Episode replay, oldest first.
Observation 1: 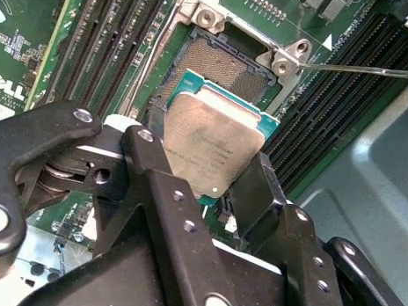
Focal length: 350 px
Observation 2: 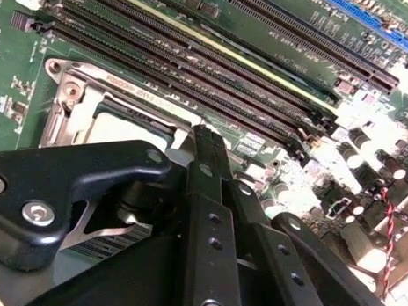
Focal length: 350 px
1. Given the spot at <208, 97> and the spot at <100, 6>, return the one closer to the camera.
spot at <100, 6>
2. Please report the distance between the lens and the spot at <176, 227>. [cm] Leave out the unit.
10
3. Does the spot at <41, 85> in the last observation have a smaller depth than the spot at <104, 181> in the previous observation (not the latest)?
No.
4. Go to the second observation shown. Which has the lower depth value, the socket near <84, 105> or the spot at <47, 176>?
spot at <47, 176>
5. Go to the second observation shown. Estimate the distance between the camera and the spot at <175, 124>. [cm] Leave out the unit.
18
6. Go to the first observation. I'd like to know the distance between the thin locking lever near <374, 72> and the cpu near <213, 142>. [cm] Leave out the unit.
7
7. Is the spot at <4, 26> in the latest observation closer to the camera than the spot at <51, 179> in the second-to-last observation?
No.
